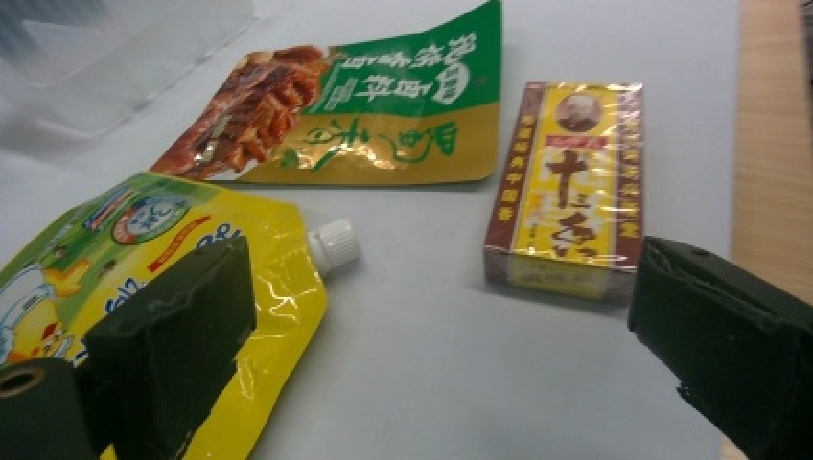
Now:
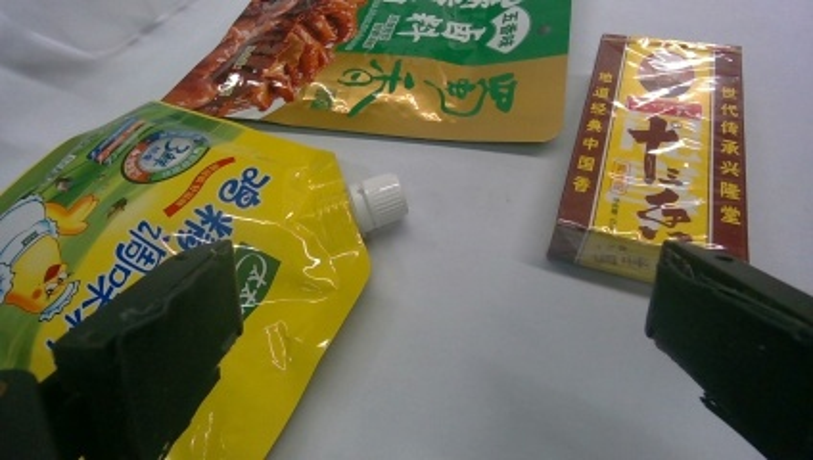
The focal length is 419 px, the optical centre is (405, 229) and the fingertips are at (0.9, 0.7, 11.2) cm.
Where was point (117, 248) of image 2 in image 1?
[107, 303]
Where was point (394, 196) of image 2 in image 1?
[346, 238]
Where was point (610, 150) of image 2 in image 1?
[530, 182]
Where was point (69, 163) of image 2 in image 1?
[66, 233]
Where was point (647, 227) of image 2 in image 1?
[559, 246]
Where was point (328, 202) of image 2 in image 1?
[290, 247]
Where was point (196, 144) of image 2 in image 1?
[177, 207]
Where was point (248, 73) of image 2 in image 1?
[225, 140]
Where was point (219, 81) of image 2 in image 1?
[200, 149]
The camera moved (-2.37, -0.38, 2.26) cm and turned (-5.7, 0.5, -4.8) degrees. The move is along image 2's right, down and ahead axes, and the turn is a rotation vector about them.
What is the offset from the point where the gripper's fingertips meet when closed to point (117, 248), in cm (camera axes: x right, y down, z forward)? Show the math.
In image 1: (107, 303)
Lens distortion: small, but there's too little parallax to triangulate reliably
Depth ≈ 16.7 cm
Right of the camera = (x − centre x) × depth ÷ focal length = (117 − 405) × 16.7 ÷ 419 = -11.5 cm
Down from the camera = (y − centre y) × depth ÷ focal length = (248 − 229) × 16.7 ÷ 419 = 0.8 cm
Offset = (right, down, depth) − fingertips = (-11.5, 0.8, 16.7) − (0.9, 0.7, 11.2) = (-12.4, 0.1, 5.5) cm
Between the fingers? no
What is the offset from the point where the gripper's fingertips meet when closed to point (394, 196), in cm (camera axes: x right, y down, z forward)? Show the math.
In image 1: (346, 238)
Lens distortion: small
With the camera's turn undone = (346, 238) rotated by (5.7, -0.5, 4.8) degrees = (343, 191)
Parallax in x = 343 − 394 = -51 px
Pixels from centre = 343 − 405 = -62 px
Depth = (focal length × move right − pixels from centre × move ahead) ÷ parallax = (419 × (-2.37) − (-62) × 2.26) ÷ (-51) = (-993.03 − (-140.12)) ÷ (-51) = -852.91 ÷ (-51) = 16.7 cm
Right of the camera = (x − centre x) × depth ÷ focal length = (394 − 405) × 16.7 ÷ 419 = -0.4 cm
Down from the camera = (y − centre y) × depth ÷ focal length = (196 − 229) × 16.7 ÷ 419 = -1.3 cm
Offset = (right, down, depth) − fingertips = (-0.4, -1.3, 16.7) − (0.9, 0.7, 11.2) = (-1.3, -2.0, 5.5) cm
Between the fingers? no
